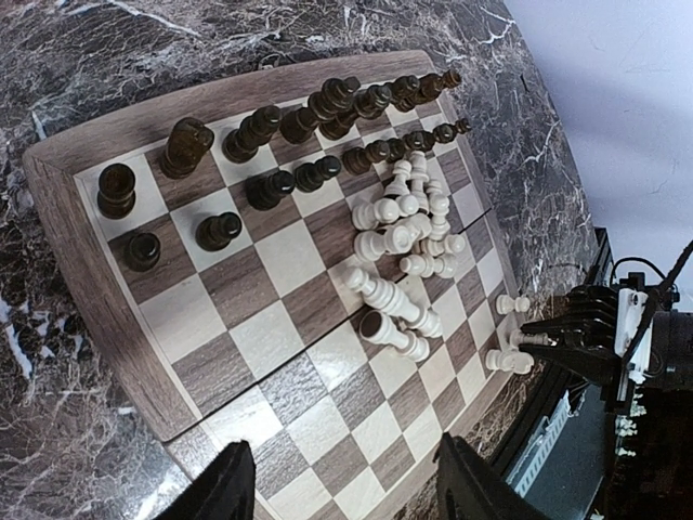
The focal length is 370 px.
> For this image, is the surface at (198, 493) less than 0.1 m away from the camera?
Yes
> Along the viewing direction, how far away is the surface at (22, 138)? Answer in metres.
Approx. 0.130 m
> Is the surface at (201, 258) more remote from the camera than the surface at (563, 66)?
No
